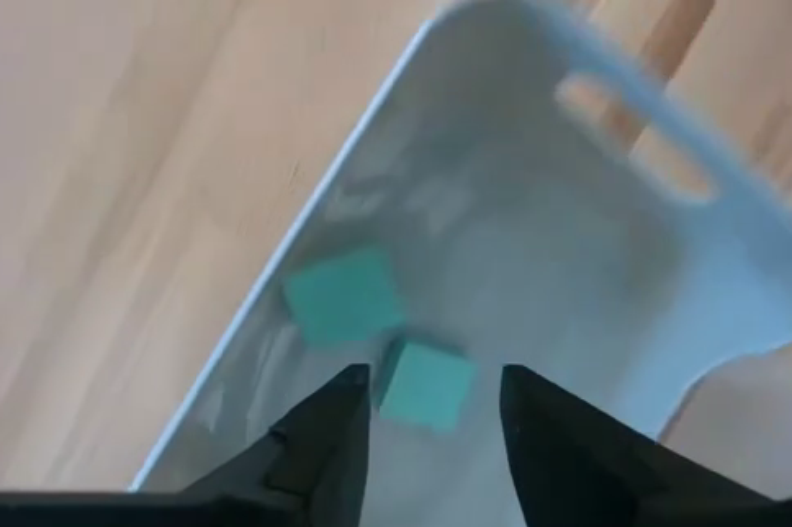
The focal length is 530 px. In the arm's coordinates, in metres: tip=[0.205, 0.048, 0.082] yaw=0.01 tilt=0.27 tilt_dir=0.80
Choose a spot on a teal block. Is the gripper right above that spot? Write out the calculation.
Teal block: at (339, 293)
Where the gripper would land: (382, 318)
Gap right in the image ≈ -0.016 m
Gap up in the image ≈ 0.009 m
Image right, in the arm's axes = (cos(yaw), sin(yaw)) = (cos(0.01), sin(0.01)) = (1.000, 0.010)
Image up, in the arm's axes = (-sin(yaw), cos(yaw)) = (-0.010, 1.000)
Move = gap right × image right + gap up × image up = -0.016 × (1.000, 0.010) + 0.009 × (-0.010, 1.000) = (-0.016, 0.009) m
Target = tip + move = (0.205, 0.048) + (-0.016, 0.009) = (0.189, 0.057) m
Distance to move = √((-0.016)² + 0.009²) = 0.018 m
Lined up (within 0.02 m)? 0.018 < 0.02, so yes
